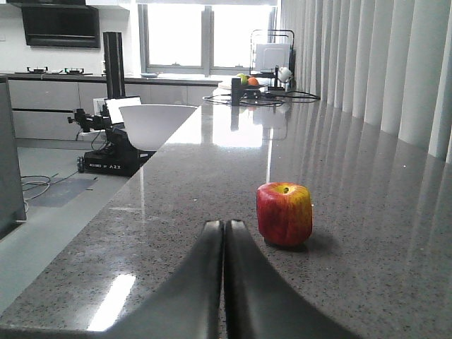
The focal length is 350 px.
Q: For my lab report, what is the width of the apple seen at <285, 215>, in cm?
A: 6.2
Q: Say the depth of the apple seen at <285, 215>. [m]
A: 0.388
